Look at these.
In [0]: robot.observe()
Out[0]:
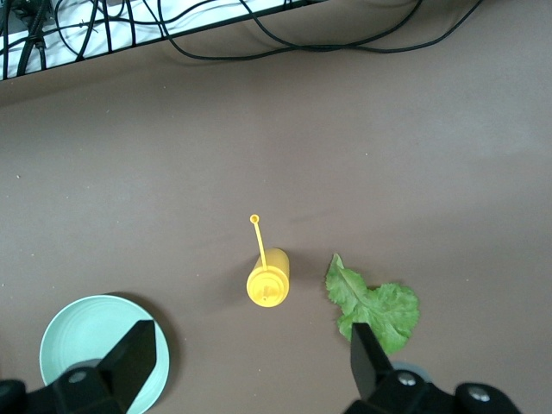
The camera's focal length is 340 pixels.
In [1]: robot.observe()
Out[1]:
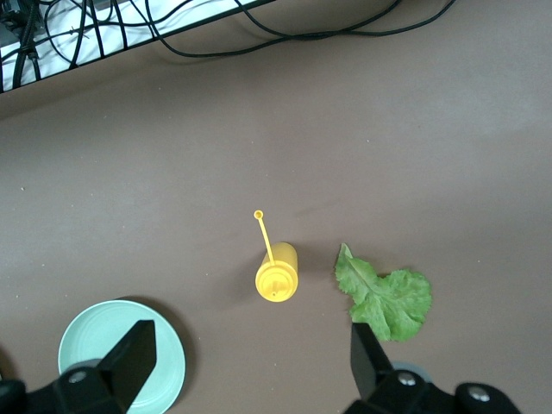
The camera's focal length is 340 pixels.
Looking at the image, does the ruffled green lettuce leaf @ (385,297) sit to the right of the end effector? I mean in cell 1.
Yes
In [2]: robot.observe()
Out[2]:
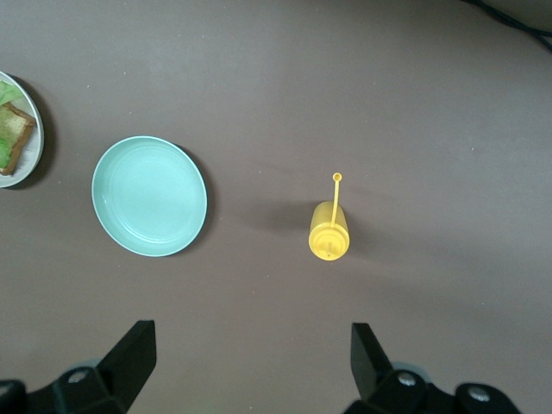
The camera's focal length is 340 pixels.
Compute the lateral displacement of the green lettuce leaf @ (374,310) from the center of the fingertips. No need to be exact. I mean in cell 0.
Compared with the fingertips, the green lettuce leaf @ (374,310) sits off to the side by 0.16 meters right.
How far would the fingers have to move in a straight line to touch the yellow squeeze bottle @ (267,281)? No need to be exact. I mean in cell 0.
The straight-line distance between the gripper tips and the yellow squeeze bottle @ (267,281) is 0.20 meters.
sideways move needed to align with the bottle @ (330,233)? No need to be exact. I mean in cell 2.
The horizontal offset in the image from the tool tip to the bottle @ (330,233) is 0.07 meters right.
